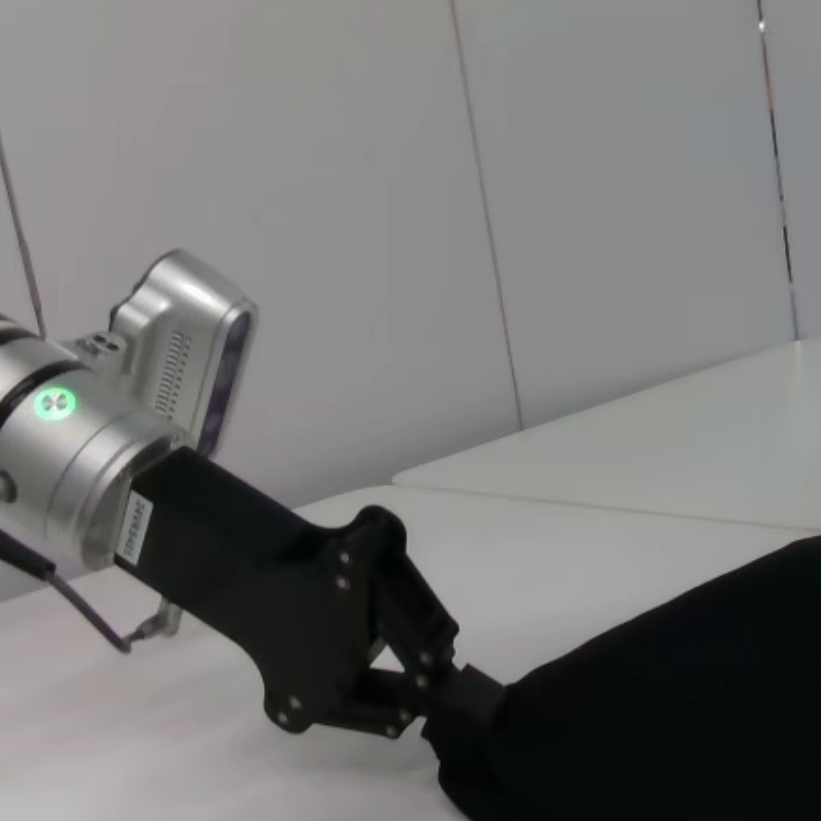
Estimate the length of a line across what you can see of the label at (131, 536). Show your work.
Actual size ~ 2.4 cm
Edges: (125, 559), (142, 498)
Size in the image = sqrt((142 - 125)**2 + (559 - 498)**2) = 63 px
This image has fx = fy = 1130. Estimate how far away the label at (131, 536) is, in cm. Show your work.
Depth = focal length * actual size / size in the image = 1130 * 2.4 / 63 = 43.0 cm
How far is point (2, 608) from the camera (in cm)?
71.9
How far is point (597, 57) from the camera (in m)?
1.13
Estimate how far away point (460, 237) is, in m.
1.03
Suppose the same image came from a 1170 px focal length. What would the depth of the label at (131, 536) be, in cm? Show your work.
Depth = focal length * actual size / size in the image = 1170 * 2.4 / 63 = 44.6 cm
